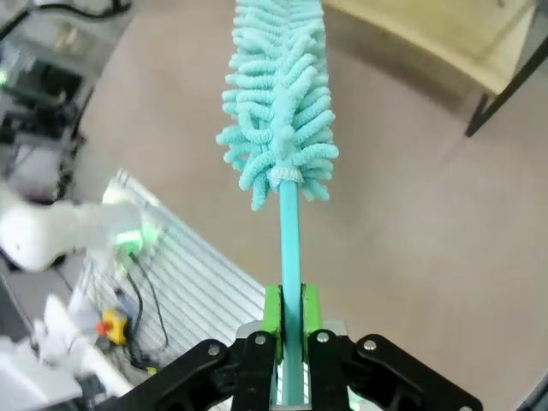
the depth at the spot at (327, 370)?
8.8 cm
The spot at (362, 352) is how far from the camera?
9.6 cm
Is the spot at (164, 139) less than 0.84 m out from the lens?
yes
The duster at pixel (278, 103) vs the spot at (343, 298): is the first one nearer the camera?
yes
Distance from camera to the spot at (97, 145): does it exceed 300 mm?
yes
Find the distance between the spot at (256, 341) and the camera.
10.4 cm
